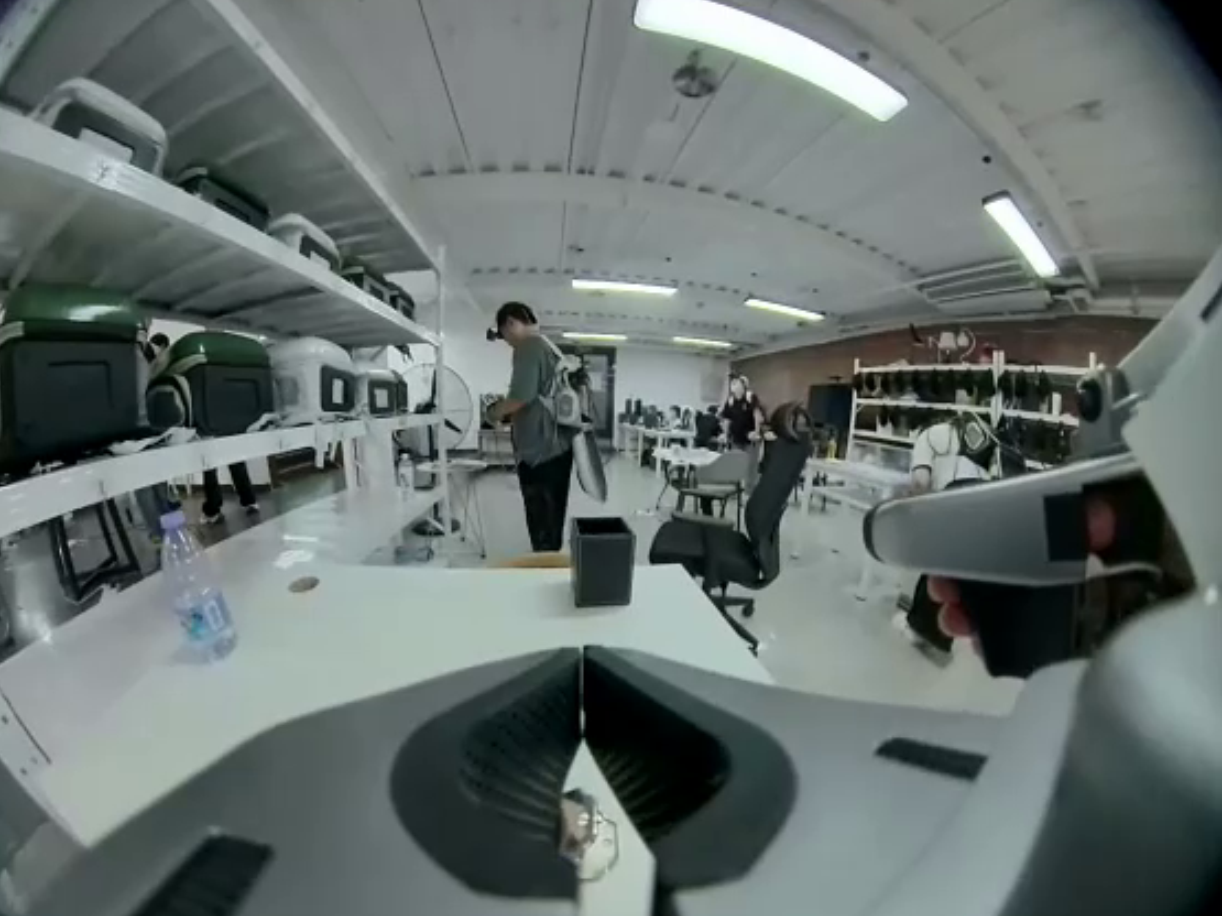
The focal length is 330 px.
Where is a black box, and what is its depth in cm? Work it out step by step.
Pixel: (602, 544)
Edges: (571, 562), (633, 562)
Apparent span = 633 - 571 = 62 px
Actual span ≈ 8.9 cm
Depth = focal length · actual span / apparent span = 330 · 8.9 / 62 = 47.4 cm
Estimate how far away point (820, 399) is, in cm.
431.3
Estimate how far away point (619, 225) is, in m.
2.53
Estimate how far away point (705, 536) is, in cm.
120.7
